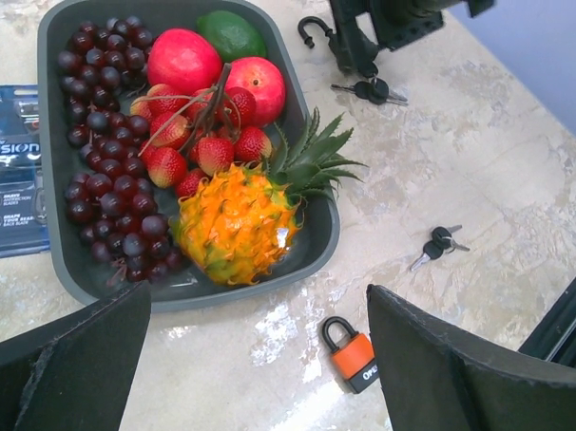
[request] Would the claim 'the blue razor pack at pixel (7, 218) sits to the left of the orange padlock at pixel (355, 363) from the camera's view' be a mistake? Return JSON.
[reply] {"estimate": "no"}
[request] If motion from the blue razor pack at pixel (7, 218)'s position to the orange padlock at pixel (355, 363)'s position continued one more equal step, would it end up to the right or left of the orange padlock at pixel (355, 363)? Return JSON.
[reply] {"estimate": "right"}
